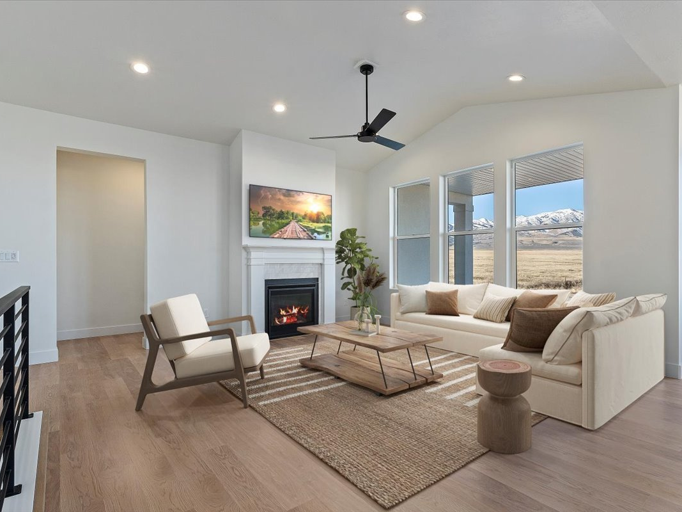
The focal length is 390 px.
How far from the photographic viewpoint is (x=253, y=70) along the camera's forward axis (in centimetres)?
420

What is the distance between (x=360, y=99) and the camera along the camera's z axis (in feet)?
16.3

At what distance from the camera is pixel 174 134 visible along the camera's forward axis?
559 centimetres

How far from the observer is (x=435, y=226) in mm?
6118

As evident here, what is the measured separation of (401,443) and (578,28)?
3.55 meters

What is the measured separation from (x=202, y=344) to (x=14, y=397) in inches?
63.1

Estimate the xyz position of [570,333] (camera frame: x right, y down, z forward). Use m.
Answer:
(1.60, 0.54, 2.66)

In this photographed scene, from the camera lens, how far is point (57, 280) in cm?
570

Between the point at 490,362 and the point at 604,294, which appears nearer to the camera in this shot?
the point at 490,362

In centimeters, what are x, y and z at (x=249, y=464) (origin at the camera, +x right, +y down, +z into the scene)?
(-52, 119, 224)

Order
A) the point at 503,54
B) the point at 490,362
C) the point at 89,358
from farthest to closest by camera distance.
1. the point at 89,358
2. the point at 503,54
3. the point at 490,362

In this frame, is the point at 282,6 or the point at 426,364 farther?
the point at 426,364

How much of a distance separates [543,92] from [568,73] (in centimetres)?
56

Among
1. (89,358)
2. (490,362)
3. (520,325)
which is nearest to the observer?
(490,362)

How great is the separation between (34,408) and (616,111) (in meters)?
6.12

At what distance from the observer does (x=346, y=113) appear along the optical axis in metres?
5.32

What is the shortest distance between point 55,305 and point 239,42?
144 inches

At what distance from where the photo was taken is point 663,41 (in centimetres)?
303

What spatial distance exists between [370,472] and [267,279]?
3.91 m

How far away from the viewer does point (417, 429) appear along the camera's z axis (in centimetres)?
260

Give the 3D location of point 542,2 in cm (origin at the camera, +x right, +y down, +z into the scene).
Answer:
(156, -195, 295)

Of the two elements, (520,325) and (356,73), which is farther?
(356,73)

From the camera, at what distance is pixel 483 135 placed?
5.38 metres
